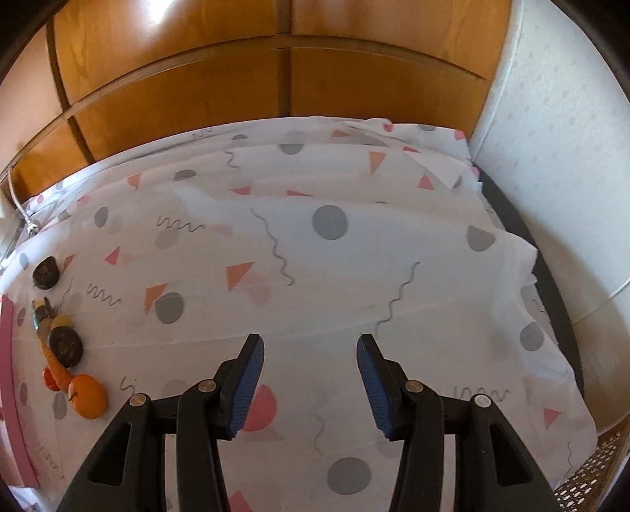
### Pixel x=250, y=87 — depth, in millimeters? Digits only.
265

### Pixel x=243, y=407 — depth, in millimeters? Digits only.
76

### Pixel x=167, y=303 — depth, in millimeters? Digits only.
184

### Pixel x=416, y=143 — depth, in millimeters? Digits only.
281

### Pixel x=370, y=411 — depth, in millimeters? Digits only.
147

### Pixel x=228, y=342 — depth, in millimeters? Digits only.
170

